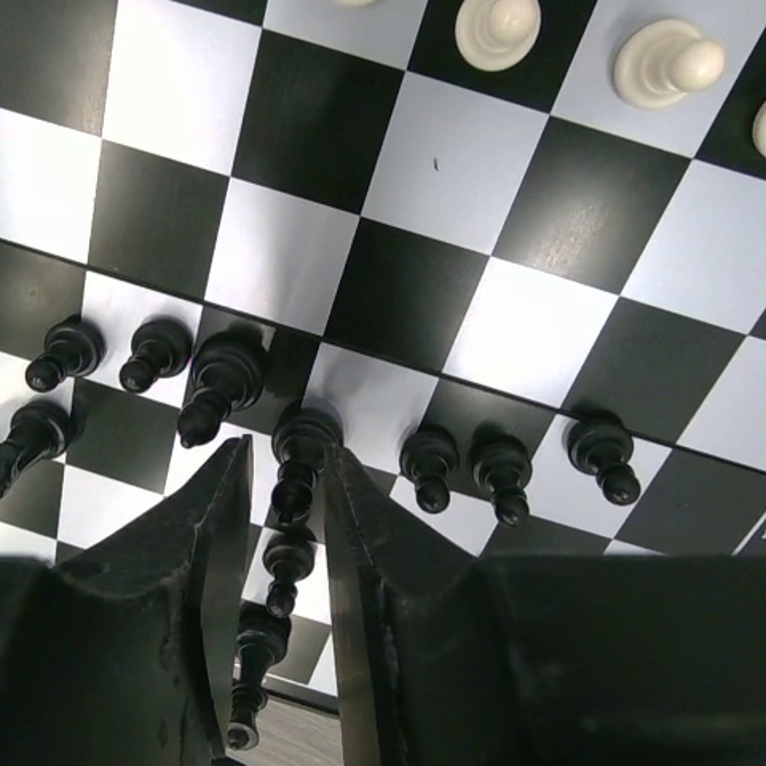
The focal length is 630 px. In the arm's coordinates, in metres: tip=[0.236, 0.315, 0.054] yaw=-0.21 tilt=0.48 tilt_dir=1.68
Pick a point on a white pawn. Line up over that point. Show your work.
White pawn: pixel (667, 63)
Where the gripper would land: (289, 441)
Error right in the image ≈ 0.068 m
Error up in the image ≈ 0.085 m
Image right, in the arm's axes = (cos(yaw), sin(yaw)) = (cos(-0.21), sin(-0.21)) = (0.978, -0.208)
Image up, in the arm's axes = (-sin(yaw), cos(yaw)) = (0.208, 0.978)
Move = error right × image right + error up × image up = 0.068 × (0.978, -0.208) + 0.085 × (0.208, 0.978) = (0.084, 0.069) m
Goal = tip + move = (0.236, 0.315) + (0.084, 0.069) = (0.320, 0.384) m
Distance to move = √(0.084² + 0.069²) = 0.109 m
Lined up before moving (within 0.02 m)? 0.109 ≥ 0.02, so no
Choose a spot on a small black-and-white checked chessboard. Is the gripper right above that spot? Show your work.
Small black-and-white checked chessboard: pixel (426, 224)
Where the gripper would land: (289, 441)
Error right in the image ≈ 0.030 m
Error up in the image ≈ 0.052 m
Image right, in the arm's axes = (cos(yaw), sin(yaw)) = (cos(-0.21), sin(-0.21)) = (0.978, -0.208)
Image up, in the arm's axes = (-sin(yaw), cos(yaw)) = (0.208, 0.978)
Move = error right × image right + error up × image up = 0.030 × (0.978, -0.208) + 0.052 × (0.208, 0.978) = (0.040, 0.045) m
Goal = tip + move = (0.236, 0.315) + (0.040, 0.045) = (0.276, 0.360) m
Distance to move = √(0.040² + 0.045²) = 0.060 m
Lined up (within 0.02 m)? 0.060 ≥ 0.02, so no
